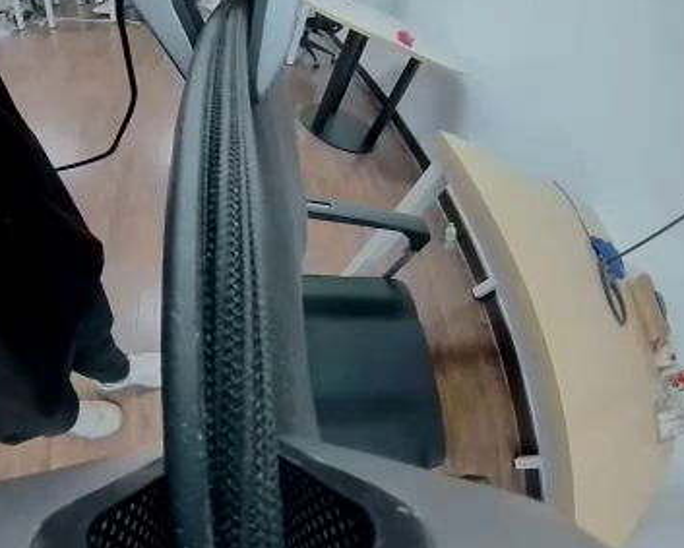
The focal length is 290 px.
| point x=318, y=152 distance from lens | 183 cm |
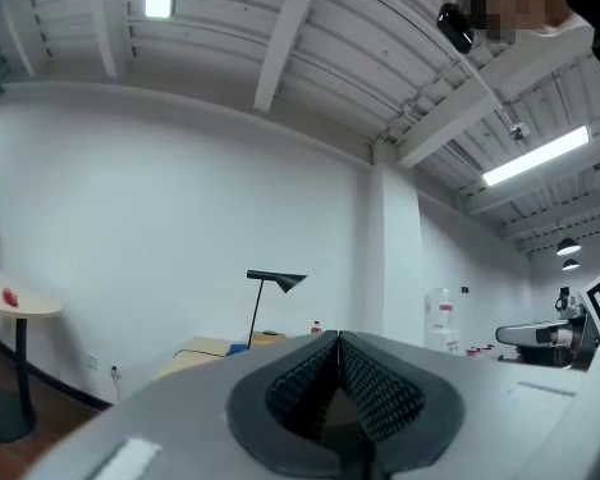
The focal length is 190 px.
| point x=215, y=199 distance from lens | 151 cm |
